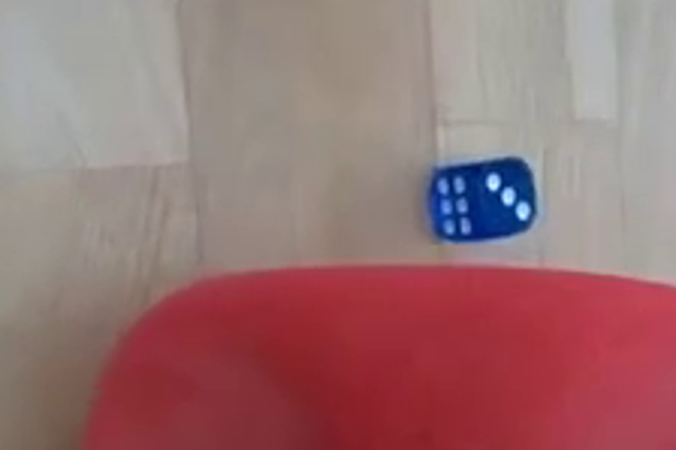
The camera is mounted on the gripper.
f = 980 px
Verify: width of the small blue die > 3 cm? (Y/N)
N
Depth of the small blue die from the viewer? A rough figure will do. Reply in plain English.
Estimated at 16 cm.
